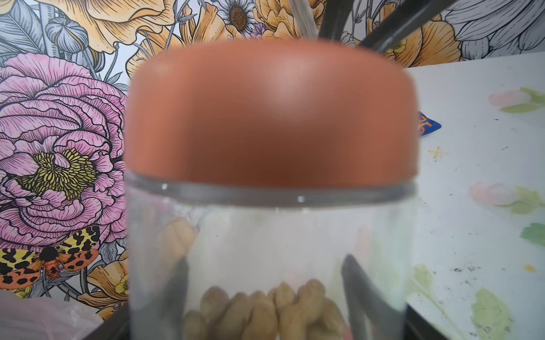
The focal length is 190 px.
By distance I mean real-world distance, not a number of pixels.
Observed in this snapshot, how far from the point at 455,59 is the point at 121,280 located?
0.94 meters

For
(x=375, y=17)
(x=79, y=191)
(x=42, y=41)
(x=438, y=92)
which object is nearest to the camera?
(x=42, y=41)

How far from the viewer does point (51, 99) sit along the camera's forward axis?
12.88 inches

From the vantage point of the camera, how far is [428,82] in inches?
16.94

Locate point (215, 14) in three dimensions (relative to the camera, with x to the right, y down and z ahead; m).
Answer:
(-0.125, -0.342, 0.465)

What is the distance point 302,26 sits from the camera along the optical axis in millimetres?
634

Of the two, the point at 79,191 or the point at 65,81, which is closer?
the point at 65,81

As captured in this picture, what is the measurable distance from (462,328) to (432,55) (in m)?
0.56

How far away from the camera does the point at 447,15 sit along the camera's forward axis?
42.5 centimetres

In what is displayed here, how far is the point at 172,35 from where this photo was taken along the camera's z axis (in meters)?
0.42

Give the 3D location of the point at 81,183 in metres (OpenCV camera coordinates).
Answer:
(-0.361, 0.035, 0.371)

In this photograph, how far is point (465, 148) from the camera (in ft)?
1.01

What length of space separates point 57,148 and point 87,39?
7.55 inches

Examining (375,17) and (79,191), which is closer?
(79,191)

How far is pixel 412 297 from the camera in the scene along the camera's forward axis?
0.776 ft

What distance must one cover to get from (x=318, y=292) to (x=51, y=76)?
1.627 ft

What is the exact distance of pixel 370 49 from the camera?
0.235ft
